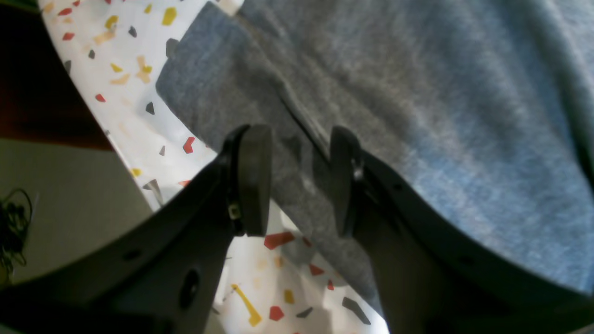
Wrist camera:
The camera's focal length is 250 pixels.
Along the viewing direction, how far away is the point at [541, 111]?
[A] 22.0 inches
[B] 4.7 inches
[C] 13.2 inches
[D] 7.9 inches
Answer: [B]
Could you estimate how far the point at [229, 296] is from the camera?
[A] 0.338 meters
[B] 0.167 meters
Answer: [B]
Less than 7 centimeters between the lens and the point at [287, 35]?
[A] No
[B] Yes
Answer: [A]
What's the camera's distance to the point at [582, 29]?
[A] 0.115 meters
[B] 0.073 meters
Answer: [A]
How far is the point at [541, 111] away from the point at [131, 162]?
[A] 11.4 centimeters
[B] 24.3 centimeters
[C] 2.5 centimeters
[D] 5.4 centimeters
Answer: [B]
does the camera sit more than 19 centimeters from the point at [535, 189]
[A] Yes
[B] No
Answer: [B]
